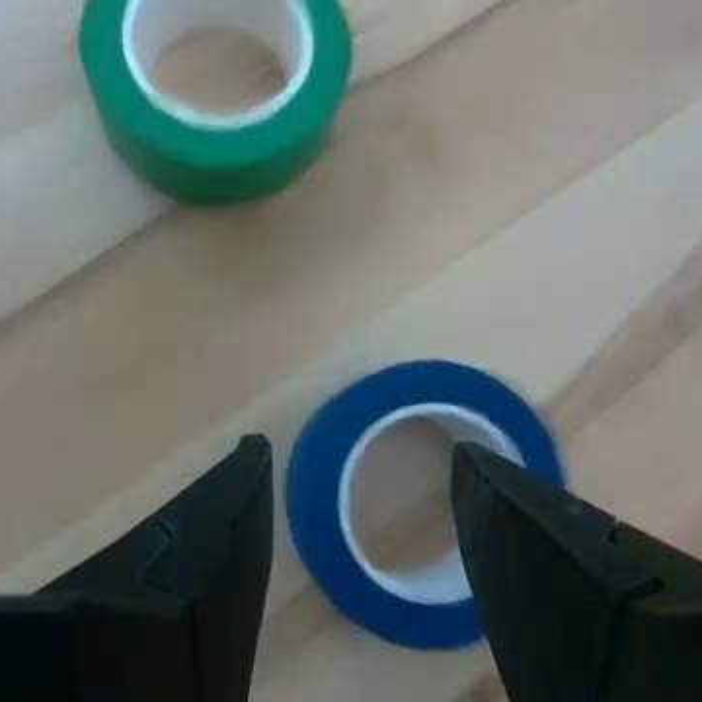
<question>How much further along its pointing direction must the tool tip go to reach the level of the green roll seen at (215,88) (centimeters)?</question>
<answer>roughly 10.9cm</answer>
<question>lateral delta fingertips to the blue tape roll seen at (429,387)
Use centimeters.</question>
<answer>right: 2.1cm</answer>
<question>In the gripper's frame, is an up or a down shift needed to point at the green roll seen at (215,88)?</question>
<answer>up</answer>
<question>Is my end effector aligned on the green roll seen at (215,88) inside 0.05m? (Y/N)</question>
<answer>N</answer>
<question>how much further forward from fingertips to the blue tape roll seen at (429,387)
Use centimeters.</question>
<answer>roughly 5.3cm</answer>
